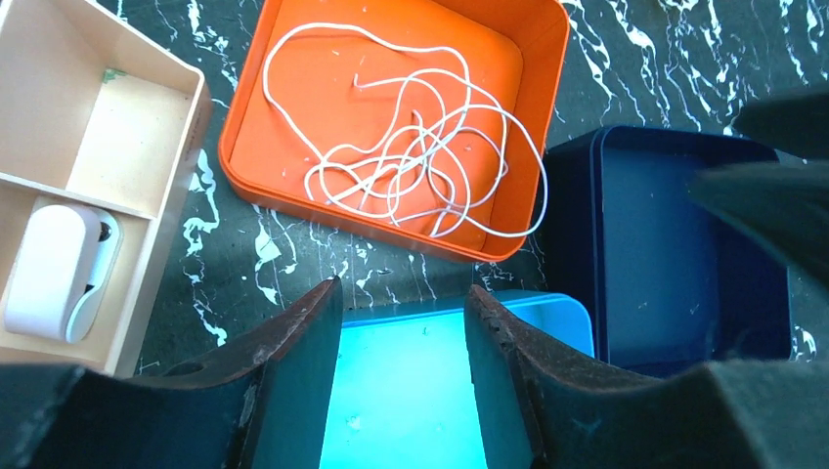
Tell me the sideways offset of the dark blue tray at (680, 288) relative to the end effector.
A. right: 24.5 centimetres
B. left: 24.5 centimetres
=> A
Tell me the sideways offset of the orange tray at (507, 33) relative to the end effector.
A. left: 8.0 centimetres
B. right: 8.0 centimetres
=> B
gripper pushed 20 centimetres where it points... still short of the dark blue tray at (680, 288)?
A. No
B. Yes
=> A
